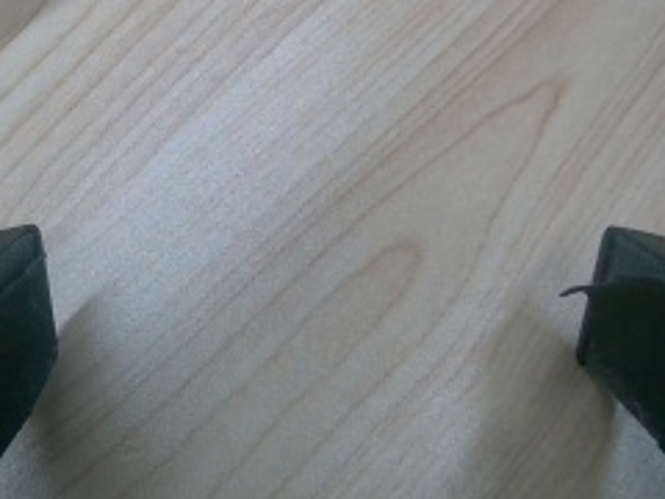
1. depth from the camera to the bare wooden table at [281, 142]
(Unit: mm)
Approx. 116 millimetres.
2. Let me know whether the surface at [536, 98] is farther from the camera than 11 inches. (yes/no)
No.
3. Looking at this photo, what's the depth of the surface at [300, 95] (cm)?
Approx. 12.1 centimetres.
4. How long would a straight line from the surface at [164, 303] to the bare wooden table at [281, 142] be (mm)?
Approx. 38 millimetres.
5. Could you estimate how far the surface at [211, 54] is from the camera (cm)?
Approx. 12.3 centimetres.
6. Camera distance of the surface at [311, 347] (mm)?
Approx. 99 millimetres.
